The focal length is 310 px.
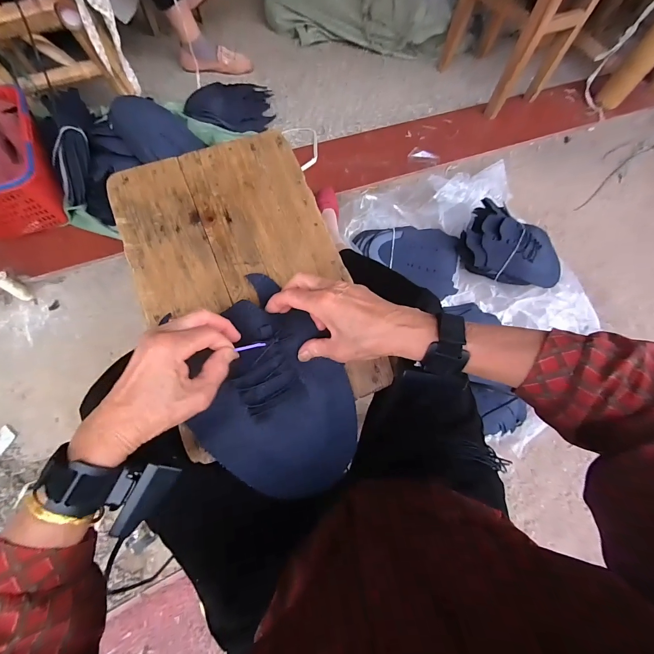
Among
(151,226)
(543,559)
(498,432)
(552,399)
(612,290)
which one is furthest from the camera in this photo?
(612,290)

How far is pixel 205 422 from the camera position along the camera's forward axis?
32.3 cm

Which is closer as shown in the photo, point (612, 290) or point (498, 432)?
point (498, 432)

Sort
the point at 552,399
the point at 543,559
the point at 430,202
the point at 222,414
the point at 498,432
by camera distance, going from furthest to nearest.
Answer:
the point at 430,202, the point at 498,432, the point at 222,414, the point at 552,399, the point at 543,559

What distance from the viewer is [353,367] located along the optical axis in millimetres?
360

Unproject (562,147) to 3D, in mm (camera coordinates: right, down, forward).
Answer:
(762, -580, 1007)

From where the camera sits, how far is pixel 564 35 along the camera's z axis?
2.965 ft

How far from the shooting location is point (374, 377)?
1.180 ft

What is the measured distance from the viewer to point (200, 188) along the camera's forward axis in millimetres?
402

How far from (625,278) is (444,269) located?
575mm

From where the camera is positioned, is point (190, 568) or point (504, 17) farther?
point (504, 17)

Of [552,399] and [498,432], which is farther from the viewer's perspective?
[498,432]

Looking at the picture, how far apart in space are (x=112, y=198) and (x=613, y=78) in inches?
58.86

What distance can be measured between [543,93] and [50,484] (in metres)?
1.56

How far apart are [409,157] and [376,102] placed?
27.3 centimetres

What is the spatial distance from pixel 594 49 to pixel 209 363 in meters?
1.58

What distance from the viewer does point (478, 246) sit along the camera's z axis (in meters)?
0.79

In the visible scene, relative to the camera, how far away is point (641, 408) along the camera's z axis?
22.4 centimetres

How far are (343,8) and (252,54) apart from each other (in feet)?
1.16

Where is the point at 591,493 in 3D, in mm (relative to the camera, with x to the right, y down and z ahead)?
(224, 141, 264)

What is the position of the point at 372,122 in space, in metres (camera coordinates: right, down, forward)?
(0.149, -0.669, 1.023)

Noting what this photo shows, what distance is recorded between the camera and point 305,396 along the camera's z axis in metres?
0.34

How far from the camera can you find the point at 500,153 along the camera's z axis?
100.9cm
